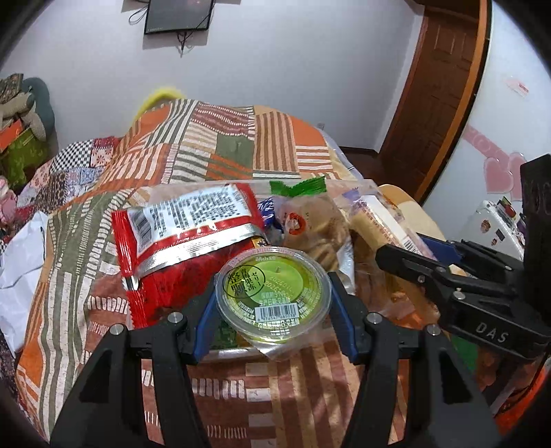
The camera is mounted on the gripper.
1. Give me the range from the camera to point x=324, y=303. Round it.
0.09 m.
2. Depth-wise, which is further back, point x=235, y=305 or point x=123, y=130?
Point x=123, y=130.
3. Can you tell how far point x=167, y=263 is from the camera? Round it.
0.10 m.
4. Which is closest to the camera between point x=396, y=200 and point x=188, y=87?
Point x=396, y=200.
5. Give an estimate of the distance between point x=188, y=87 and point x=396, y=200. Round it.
1.37 m.
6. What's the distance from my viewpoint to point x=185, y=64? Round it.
0.95 m.
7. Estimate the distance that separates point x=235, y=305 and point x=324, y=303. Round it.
0.04 m.
